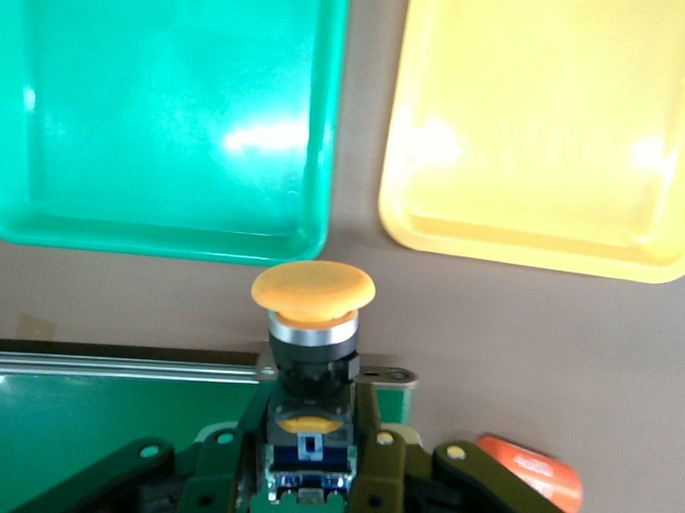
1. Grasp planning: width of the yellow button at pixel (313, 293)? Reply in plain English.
Roughly 0.04 meters.
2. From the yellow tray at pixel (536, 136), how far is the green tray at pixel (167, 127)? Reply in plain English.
Just about 0.29 meters.
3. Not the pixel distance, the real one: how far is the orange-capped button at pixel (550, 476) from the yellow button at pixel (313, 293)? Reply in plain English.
Somewhere around 0.34 meters.
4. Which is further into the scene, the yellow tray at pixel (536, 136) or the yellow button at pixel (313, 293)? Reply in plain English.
It would be the yellow tray.
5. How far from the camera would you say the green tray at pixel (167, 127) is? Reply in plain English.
Around 0.32 meters.
